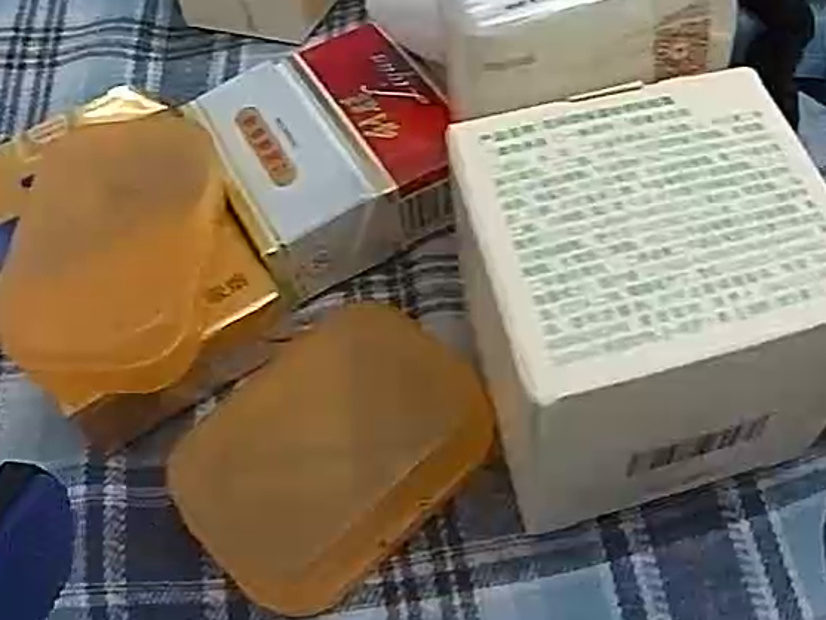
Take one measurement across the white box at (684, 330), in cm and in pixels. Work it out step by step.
Physical size ~ 7.2 cm
Endpoints: (622, 91), (722, 477)
Size in the image = sqrt((722 - 622)**2 + (477 - 91)**2) = 399 px
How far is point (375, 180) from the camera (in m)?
0.195
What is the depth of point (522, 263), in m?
0.137
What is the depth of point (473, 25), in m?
0.151
